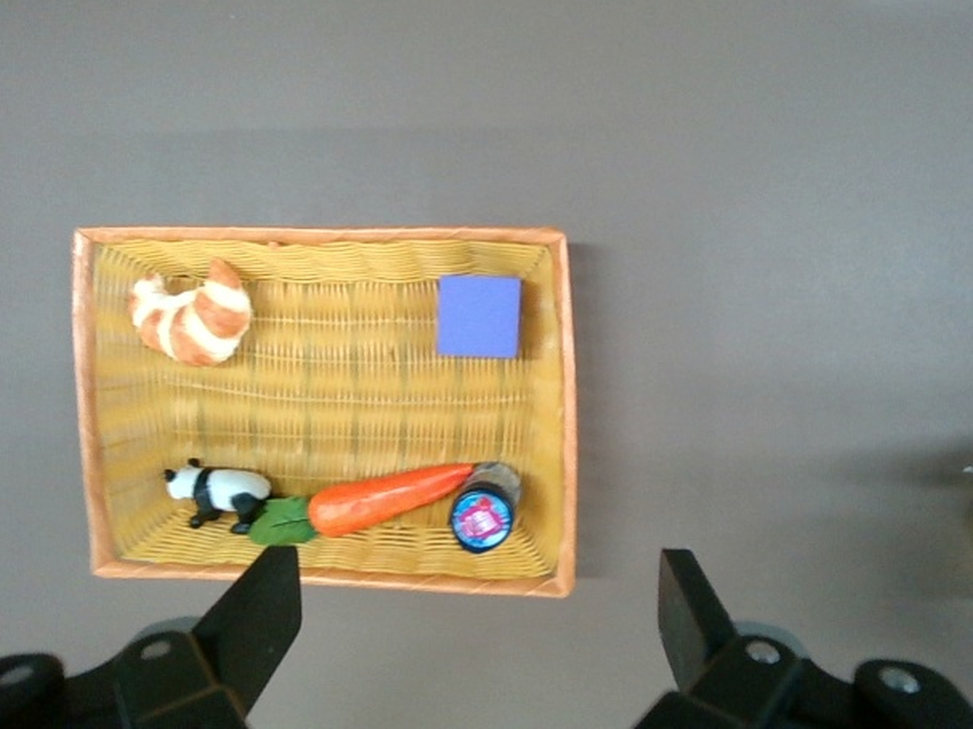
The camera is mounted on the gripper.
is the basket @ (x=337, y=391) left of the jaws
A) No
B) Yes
B)
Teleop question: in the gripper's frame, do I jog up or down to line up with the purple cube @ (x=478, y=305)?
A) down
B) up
B)
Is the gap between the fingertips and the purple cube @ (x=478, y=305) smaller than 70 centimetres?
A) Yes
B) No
A)
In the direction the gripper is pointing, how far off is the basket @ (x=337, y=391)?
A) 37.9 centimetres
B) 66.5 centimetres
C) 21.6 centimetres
A)
